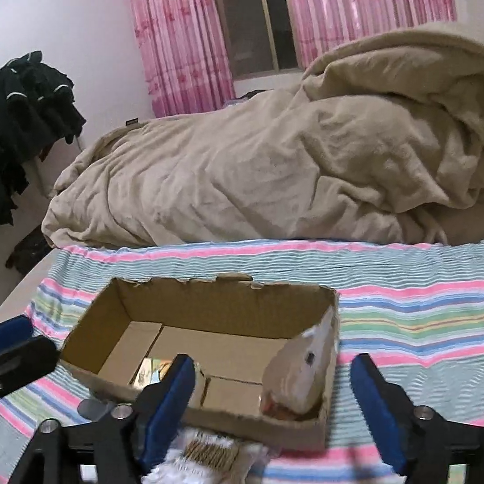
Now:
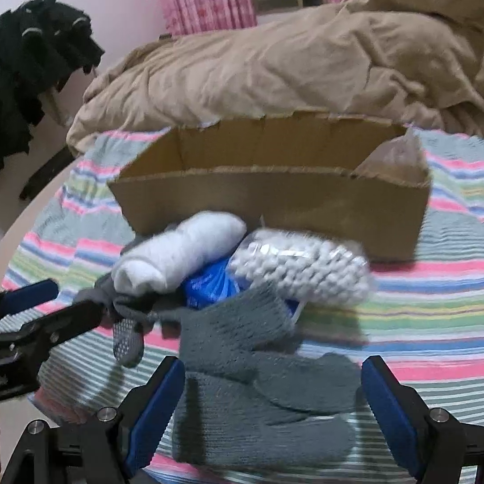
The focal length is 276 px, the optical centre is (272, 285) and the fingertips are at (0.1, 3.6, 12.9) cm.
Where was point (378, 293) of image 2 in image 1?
[283, 483]
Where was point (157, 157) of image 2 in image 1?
[99, 315]
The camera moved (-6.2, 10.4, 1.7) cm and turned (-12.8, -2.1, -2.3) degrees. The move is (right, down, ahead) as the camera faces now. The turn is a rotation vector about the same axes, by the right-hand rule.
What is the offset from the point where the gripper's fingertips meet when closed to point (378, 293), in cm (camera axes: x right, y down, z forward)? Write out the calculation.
Same point in image 1: (283, 483)
Lens distortion: too large to triangulate
Depth ≈ 18.0 cm
Right of the camera ≈ 7.3 cm
Down from the camera ≈ 0.6 cm
From the fingertips = (right, down, depth) - fingertips = (7.3, 0.6, 18.0) - (0.1, 3.6, 12.9) = (7.2, -3.0, 5.1) cm
Would the fingertips close on that exact spot? no
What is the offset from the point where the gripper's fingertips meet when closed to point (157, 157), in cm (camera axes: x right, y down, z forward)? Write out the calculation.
Same point in image 1: (99, 315)
Lens distortion: too large to triangulate
Depth ≈ 25.6 cm
Right of the camera ≈ -12.4 cm
Down from the camera ≈ -13.8 cm
From the fingertips = (right, down, depth) - fingertips = (-12.4, -13.8, 25.6) - (0.1, 3.6, 12.9) = (-12.5, -17.4, 12.7) cm
Would the fingertips close on that exact spot? no
